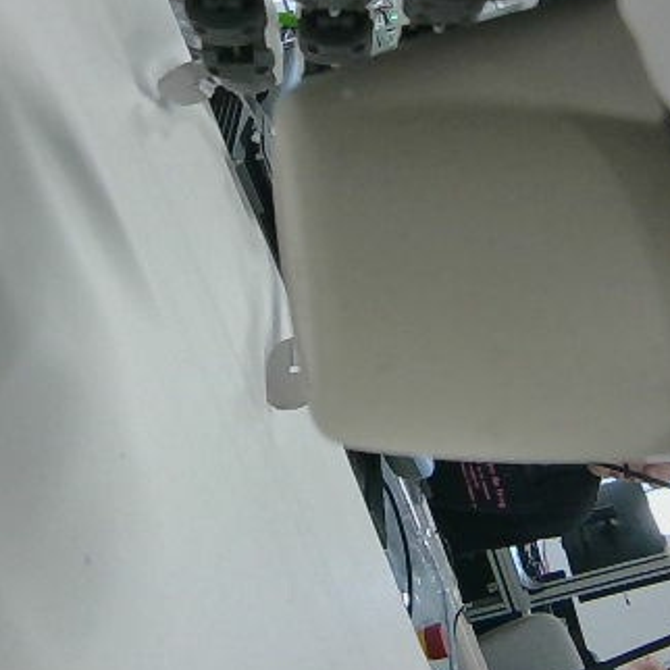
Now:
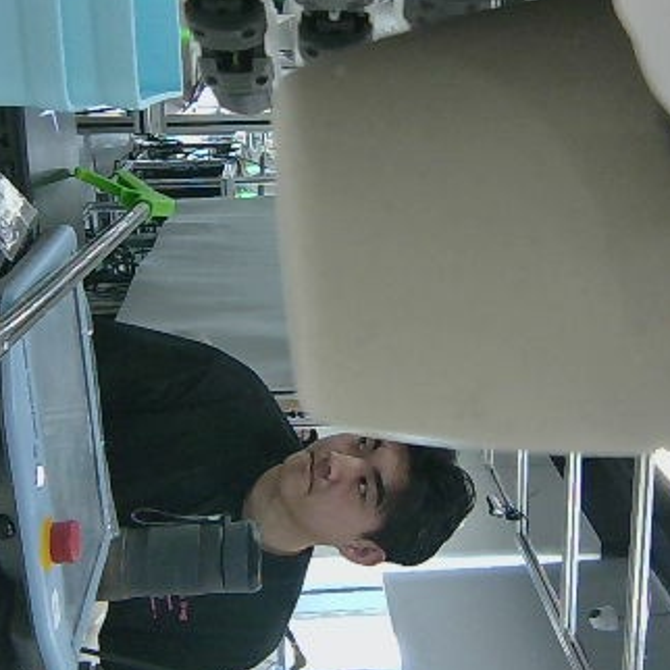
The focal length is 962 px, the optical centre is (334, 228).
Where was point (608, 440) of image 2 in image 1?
moved
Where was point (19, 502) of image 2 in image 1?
hidden
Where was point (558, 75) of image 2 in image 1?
moved
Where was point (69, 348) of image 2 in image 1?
hidden
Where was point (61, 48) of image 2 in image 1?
out of view
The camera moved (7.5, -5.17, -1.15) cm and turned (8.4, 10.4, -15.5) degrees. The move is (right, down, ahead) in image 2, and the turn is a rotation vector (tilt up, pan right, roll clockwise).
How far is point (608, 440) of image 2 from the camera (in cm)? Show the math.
In image 1: it moved, so can't triangulate
Estimated depth ≈ 11.2 cm
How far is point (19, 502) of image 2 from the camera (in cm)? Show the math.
In image 1: hidden, so can't triangulate
Estimated depth ≈ 61.7 cm
